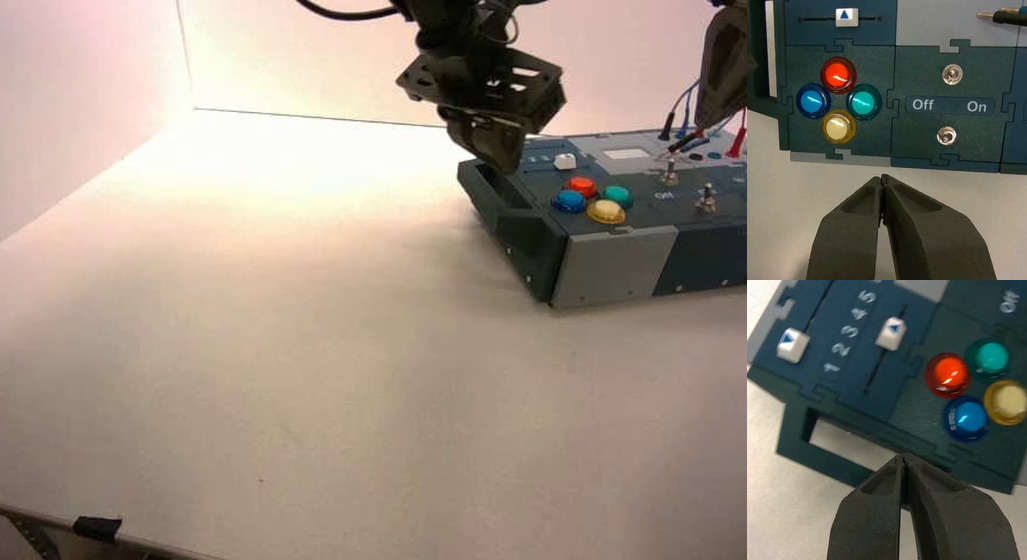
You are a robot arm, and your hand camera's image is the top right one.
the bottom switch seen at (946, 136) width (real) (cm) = 1.7
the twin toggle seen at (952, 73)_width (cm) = 1.7
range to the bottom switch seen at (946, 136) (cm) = 22.3
